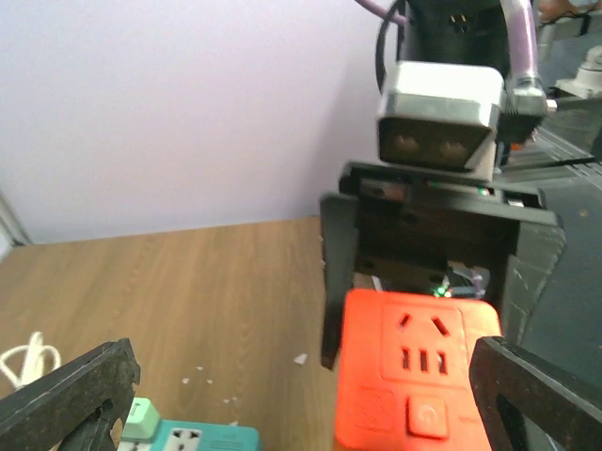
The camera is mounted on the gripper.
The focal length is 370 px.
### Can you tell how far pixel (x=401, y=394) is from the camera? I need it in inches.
4.9 in

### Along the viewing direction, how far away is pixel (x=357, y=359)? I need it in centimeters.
13.4 cm

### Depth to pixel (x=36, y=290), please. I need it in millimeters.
637 mm

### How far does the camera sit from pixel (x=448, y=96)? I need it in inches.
5.2 in

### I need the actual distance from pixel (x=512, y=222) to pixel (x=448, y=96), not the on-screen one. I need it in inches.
2.8 in

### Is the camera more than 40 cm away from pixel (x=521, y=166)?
yes

